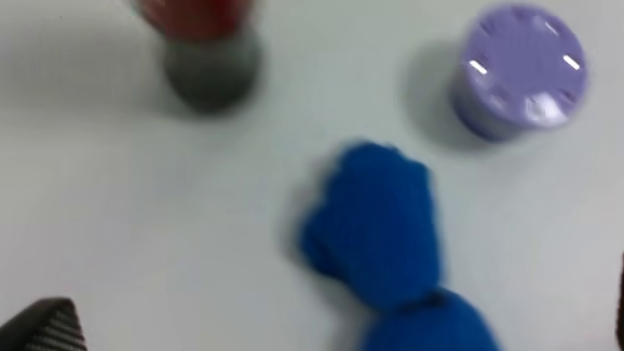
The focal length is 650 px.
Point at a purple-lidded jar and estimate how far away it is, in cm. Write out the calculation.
Position in the image: (521, 82)
Endpoints: (510, 139), (536, 7)
Apparent size = sqrt((536 - 510)**2 + (139 - 7)**2) = 135 px
Actual size ~ 8.0 cm
Distance = focal length * actual size / apparent size = 650 * 8.0 / 135 = 38.5 cm
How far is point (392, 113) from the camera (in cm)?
43.2
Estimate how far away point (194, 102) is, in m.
0.414
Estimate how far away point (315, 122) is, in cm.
42.3
